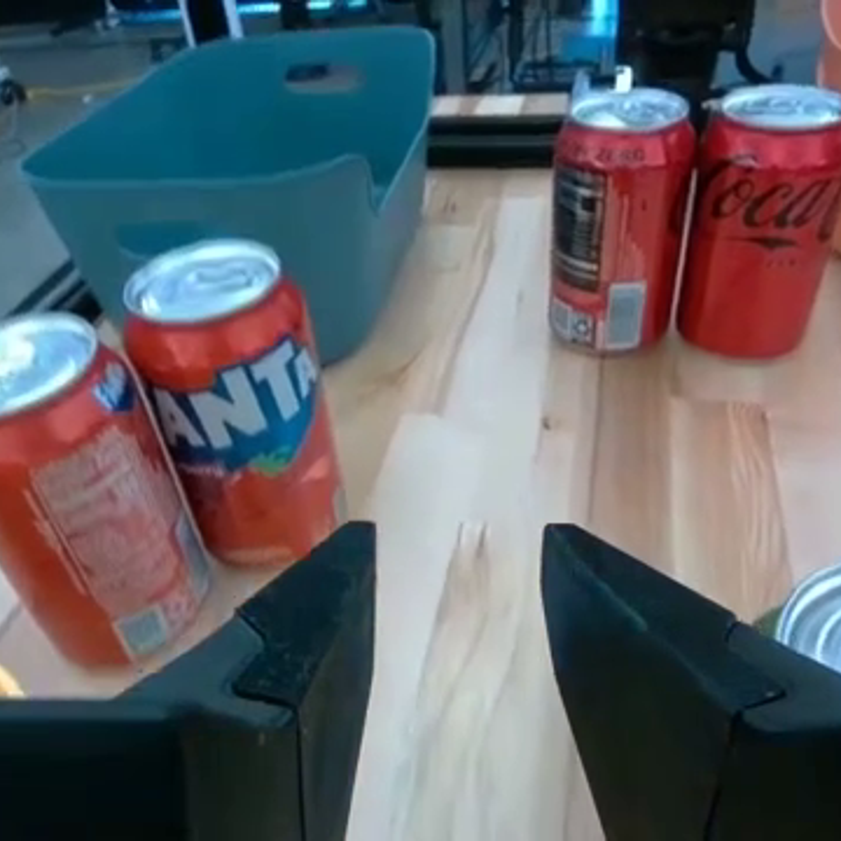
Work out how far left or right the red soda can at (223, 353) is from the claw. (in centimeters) left 6.7
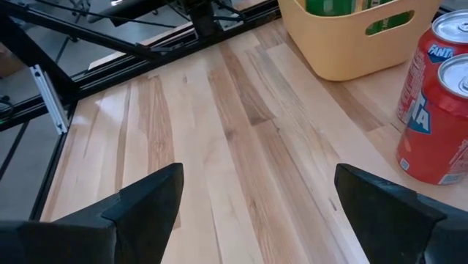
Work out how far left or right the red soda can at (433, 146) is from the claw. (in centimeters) right 16.4
